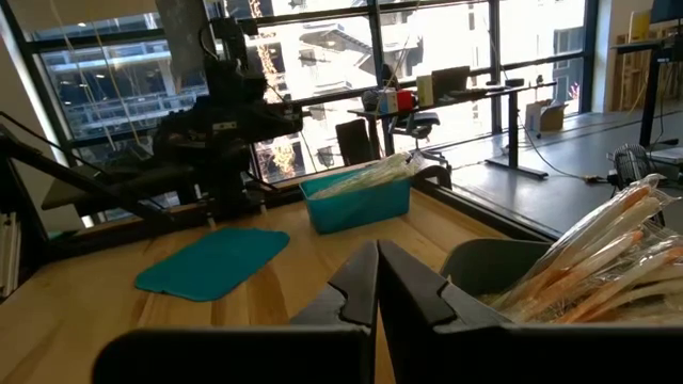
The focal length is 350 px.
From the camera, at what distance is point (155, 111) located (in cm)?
325.4

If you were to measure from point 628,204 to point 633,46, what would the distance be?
3.136 m

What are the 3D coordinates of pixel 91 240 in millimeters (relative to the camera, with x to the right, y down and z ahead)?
(-502, 94, 668)

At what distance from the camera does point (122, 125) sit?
3.217m

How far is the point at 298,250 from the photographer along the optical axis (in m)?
0.545

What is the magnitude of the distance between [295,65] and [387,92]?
1.462 metres

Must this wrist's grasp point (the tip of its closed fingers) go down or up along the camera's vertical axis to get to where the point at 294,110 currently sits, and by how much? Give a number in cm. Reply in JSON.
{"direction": "up", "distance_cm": 17.3}

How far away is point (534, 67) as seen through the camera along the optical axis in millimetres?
4401

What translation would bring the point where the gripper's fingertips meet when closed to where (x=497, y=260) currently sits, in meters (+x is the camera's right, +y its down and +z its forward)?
(0.128, 0.045, 0.213)

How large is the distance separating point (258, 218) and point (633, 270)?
0.600 m

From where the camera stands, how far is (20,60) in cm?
278.1

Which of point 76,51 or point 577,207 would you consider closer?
point 577,207

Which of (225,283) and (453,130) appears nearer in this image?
(225,283)

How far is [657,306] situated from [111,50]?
3.888 meters

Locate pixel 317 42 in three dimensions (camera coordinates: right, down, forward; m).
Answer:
(-0.321, -1.534, 3.526)

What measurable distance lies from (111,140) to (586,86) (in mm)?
5742

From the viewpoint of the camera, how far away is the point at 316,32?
3499mm

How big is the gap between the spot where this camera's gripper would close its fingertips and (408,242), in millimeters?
418

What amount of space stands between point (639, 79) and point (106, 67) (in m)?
6.076

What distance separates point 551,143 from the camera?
12.618 ft

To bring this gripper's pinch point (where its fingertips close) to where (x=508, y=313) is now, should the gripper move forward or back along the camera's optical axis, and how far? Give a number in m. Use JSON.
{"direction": "forward", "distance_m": 0.158}

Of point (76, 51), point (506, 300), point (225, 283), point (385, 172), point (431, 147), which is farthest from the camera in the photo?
point (431, 147)

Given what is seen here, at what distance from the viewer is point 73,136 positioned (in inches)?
122.85

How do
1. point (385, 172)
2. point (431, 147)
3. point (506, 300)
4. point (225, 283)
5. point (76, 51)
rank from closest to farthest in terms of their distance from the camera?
point (506, 300) → point (225, 283) → point (385, 172) → point (76, 51) → point (431, 147)

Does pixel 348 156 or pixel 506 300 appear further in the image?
pixel 348 156

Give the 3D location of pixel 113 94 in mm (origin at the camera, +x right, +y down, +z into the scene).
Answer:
(-2155, -897, 3141)

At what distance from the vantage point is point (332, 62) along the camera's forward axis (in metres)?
3.617
